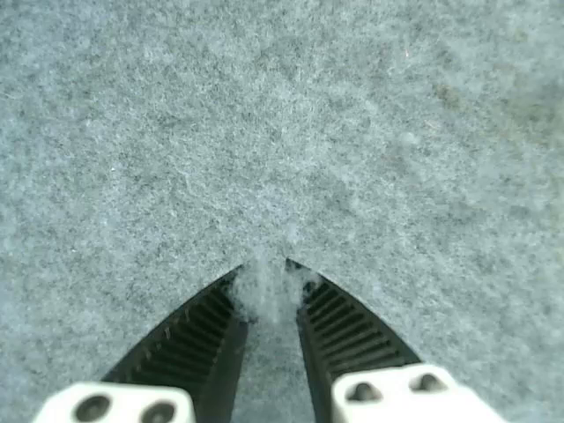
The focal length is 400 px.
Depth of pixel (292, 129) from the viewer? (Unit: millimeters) 138 millimeters
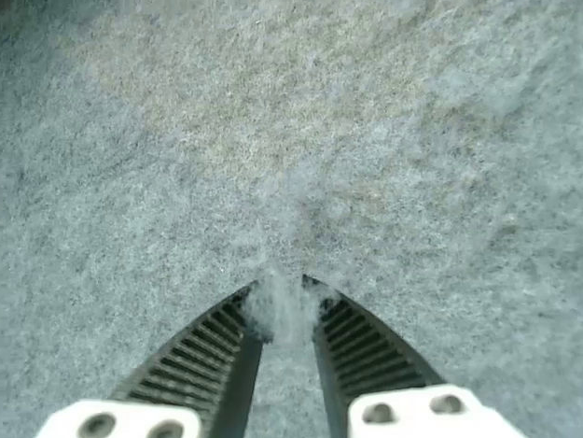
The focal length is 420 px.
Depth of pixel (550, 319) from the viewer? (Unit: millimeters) 126 millimeters
